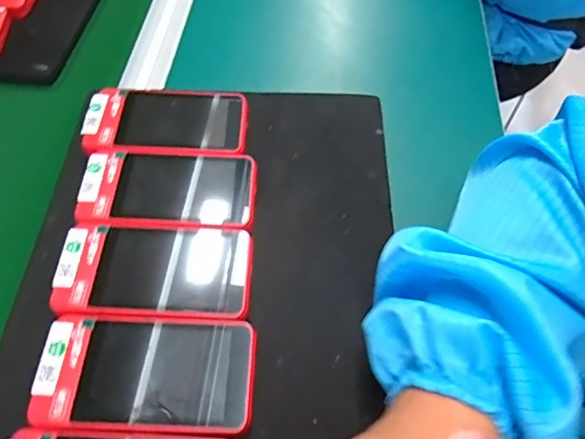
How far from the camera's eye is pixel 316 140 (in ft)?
1.255

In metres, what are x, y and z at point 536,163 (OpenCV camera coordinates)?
(0.141, -0.032, 0.277)

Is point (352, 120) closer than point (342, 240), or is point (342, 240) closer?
point (342, 240)

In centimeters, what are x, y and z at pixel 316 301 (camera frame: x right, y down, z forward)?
(1.5, 5.3, 31.2)

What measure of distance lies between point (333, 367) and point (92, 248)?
0.557 feet

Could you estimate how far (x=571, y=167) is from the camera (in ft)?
0.849

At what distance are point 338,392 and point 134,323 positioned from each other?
0.128 meters

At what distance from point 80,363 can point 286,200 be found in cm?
16.9

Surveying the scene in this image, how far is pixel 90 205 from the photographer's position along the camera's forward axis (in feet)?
1.067

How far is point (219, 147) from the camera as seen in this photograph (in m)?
0.357

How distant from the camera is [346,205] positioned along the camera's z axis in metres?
0.353

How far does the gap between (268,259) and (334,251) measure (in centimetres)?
4.6

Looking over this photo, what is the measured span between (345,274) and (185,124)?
6.56 inches

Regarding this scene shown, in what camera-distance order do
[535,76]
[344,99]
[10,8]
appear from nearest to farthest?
[344,99]
[10,8]
[535,76]

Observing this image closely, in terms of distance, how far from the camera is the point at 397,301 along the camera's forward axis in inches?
9.42

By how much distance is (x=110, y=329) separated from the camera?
11.23 inches

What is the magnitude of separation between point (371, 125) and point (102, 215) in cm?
22.0

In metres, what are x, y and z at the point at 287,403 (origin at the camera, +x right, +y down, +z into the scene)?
(-0.003, 0.107, 0.280)

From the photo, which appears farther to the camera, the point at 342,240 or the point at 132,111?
the point at 132,111

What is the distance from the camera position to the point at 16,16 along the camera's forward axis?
0.466m

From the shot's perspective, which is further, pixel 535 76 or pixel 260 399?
pixel 535 76

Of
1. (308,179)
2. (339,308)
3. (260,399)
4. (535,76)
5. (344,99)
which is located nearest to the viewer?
(260,399)

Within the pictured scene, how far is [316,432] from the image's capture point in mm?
271
